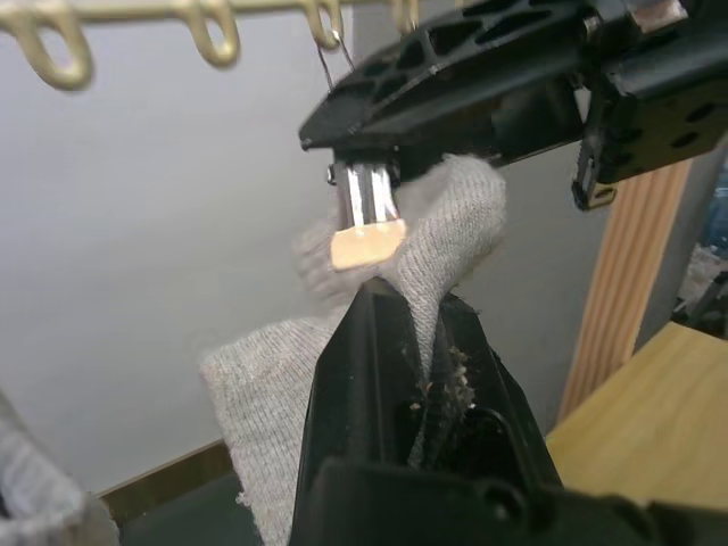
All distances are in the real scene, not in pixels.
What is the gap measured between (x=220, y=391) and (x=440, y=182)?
0.068 m

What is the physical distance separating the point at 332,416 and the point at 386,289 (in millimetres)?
28

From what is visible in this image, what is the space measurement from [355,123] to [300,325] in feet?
0.164

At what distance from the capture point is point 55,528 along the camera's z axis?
0.125 metres

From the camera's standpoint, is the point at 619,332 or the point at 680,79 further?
the point at 619,332

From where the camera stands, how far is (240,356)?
0.339ft

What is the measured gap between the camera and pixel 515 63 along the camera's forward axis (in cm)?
9.9

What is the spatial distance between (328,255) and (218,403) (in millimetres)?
47

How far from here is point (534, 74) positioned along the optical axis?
0.101 meters

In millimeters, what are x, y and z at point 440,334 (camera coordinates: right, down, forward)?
(13, 11, 78)

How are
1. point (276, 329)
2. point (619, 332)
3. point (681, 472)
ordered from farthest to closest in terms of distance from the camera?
point (619, 332)
point (681, 472)
point (276, 329)

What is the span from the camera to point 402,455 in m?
0.059

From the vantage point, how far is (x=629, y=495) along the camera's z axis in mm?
313

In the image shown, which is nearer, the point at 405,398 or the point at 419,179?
the point at 405,398

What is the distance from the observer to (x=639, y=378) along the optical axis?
0.414 m

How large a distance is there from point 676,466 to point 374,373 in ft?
1.204

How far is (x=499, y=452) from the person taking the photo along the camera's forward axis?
0.062 metres

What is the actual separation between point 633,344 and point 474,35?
18.14 inches

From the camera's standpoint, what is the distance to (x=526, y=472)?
2.34 inches

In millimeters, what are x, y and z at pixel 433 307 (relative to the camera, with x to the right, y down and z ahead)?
(12, 7, 82)

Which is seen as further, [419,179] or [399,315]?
[419,179]

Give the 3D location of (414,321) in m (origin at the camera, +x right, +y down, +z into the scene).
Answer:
(0.008, 0.009, 0.079)

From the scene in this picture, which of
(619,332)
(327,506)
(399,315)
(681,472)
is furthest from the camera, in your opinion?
(619,332)
